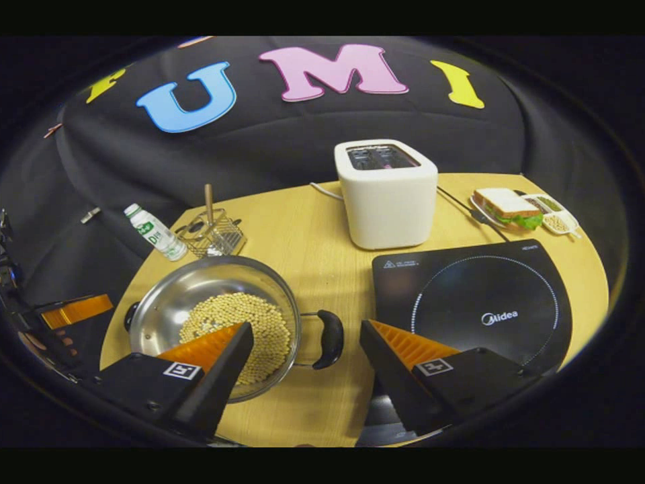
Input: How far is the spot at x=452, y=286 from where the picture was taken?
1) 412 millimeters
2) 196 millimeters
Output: 2
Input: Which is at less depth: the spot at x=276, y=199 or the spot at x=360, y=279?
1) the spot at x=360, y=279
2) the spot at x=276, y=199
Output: 1
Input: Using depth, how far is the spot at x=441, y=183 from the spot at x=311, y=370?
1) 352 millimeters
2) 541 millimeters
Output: 2
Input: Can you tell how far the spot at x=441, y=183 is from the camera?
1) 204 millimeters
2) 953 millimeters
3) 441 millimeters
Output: 3
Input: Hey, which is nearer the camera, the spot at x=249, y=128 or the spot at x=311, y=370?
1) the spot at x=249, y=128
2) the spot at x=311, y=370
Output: 2
